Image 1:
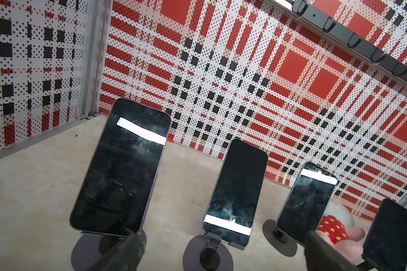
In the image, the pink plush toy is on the right.
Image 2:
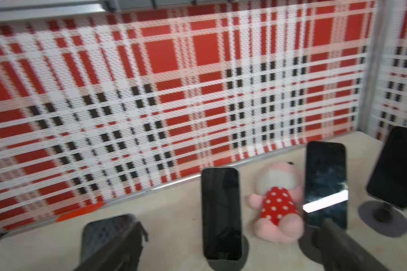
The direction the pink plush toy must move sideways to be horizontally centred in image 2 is left.
